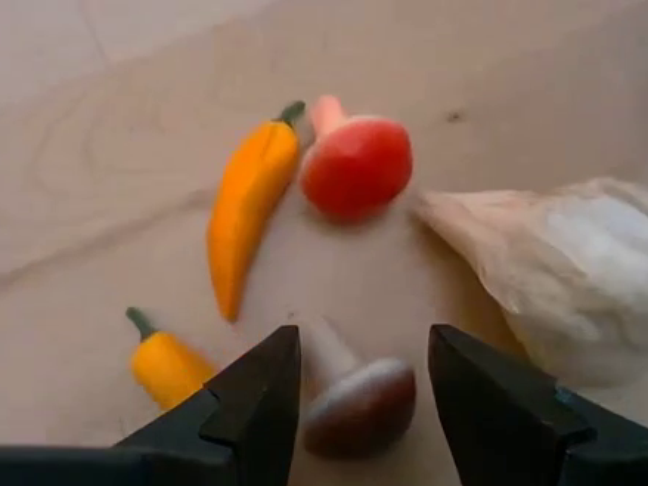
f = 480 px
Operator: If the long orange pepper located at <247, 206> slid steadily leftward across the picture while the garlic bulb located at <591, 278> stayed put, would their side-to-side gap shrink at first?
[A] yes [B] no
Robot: B
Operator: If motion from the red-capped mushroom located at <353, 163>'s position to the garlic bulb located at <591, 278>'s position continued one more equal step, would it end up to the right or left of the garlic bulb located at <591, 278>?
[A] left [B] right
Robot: B
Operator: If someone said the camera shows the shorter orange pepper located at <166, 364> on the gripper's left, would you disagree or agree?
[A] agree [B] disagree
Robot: A
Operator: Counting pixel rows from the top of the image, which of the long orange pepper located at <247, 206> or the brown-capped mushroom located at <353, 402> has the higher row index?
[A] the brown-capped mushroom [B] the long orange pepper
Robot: A
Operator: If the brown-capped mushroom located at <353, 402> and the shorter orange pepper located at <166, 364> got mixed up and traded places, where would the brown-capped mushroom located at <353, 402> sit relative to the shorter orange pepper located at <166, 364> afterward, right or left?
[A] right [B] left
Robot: B
